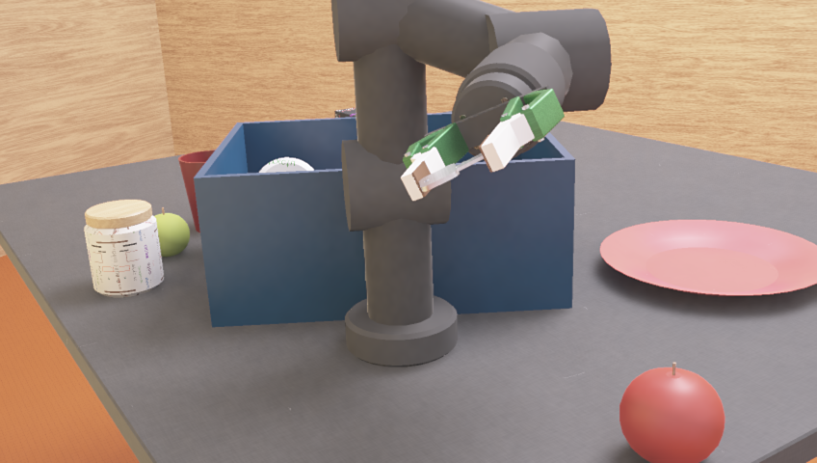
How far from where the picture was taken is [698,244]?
111.9cm

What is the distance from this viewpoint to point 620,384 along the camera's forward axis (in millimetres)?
789

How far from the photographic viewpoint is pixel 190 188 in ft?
4.082

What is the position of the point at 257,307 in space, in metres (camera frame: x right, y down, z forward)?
(-0.165, 0.083, 0.941)

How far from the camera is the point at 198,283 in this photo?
3.532 feet

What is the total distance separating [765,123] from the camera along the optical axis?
306.6 cm

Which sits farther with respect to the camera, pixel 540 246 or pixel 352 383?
pixel 540 246

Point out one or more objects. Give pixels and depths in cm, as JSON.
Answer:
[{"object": "jar", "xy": [123, 248], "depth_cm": 101.8}, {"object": "key", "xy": [446, 174], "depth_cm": 52.8}]

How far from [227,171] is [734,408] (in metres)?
0.626

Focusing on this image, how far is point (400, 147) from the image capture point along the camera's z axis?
2.593 ft

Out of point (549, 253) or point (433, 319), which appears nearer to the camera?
point (433, 319)

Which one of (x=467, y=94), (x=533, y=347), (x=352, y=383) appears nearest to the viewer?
(x=467, y=94)

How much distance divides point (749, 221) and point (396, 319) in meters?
0.628

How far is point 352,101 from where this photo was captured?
152.75 inches

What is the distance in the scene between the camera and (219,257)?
3.023 ft

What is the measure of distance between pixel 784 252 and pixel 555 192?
349mm

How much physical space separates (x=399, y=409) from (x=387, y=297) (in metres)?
0.122

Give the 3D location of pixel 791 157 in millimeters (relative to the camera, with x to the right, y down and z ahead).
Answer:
(1365, -263, 3057)
